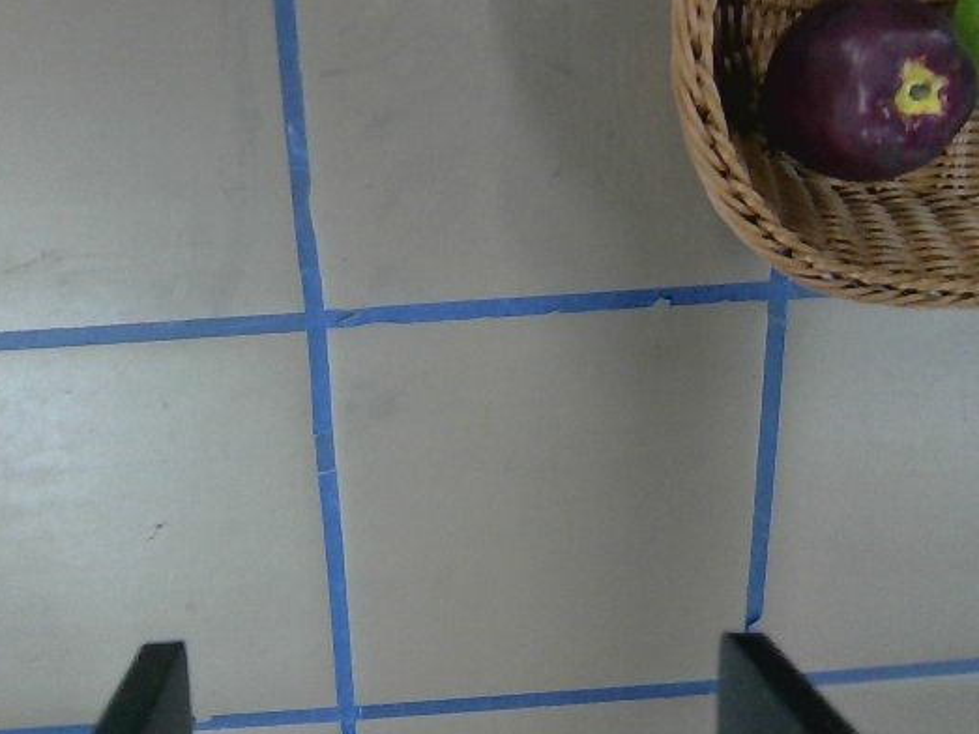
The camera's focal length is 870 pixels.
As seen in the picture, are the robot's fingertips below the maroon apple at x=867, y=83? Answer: yes
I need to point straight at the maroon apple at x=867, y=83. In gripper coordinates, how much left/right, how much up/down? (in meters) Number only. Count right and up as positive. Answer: (0.172, 0.137)
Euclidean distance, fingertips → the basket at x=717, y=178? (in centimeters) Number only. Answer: 26.4
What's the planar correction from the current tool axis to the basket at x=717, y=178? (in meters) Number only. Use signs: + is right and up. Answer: (0.124, 0.103)
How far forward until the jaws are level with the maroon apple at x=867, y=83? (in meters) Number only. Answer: 0.187
